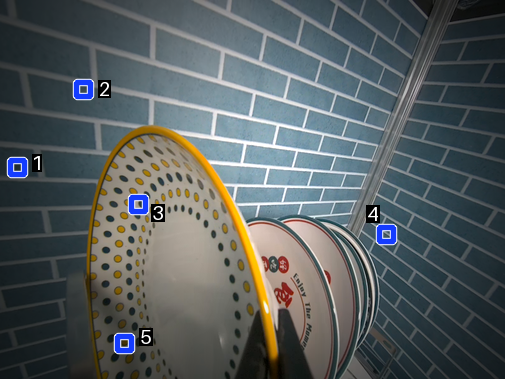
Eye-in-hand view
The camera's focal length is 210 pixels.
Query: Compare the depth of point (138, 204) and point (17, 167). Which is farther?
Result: point (17, 167)
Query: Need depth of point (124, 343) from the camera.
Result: 182 mm
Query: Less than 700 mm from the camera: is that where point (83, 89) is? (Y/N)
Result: Y
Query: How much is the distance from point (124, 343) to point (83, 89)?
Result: 280 mm
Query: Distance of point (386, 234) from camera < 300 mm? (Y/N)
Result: N
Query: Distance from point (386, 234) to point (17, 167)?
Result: 763 mm
